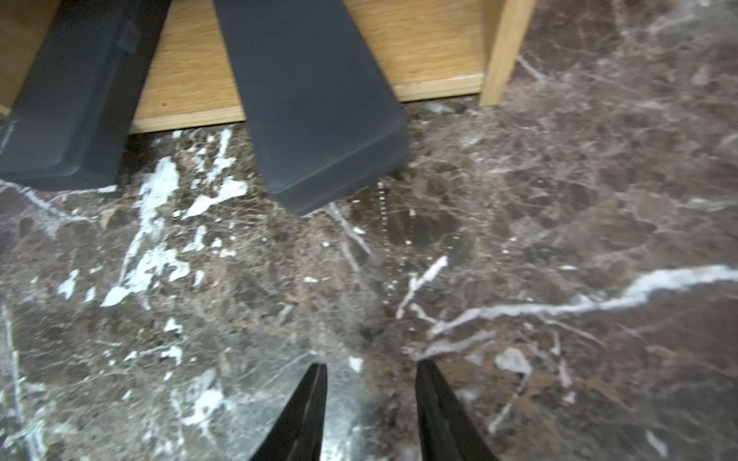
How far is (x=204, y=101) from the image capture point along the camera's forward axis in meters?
0.173

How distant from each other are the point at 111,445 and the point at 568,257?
0.260m

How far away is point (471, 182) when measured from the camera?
14.1 centimetres

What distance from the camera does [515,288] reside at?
0.403 ft

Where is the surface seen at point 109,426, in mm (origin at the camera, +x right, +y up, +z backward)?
(-147, -104, -148)

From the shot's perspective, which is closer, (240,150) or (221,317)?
(221,317)

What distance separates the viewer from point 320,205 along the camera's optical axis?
130 mm

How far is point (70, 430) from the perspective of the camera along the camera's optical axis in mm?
153

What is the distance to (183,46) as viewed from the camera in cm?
19.4

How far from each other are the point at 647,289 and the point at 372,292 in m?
0.122

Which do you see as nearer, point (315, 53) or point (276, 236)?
point (315, 53)

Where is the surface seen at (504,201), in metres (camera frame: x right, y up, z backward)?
(0.072, 0.014, -0.134)

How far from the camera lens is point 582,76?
14.3 centimetres

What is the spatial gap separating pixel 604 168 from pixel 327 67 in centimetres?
14.5

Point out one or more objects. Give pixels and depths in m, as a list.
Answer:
- slanted black case [316, 108]: 0.121 m

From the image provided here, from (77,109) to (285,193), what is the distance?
0.161 metres

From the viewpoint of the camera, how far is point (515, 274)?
12.4cm

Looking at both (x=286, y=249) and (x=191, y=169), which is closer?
(x=286, y=249)
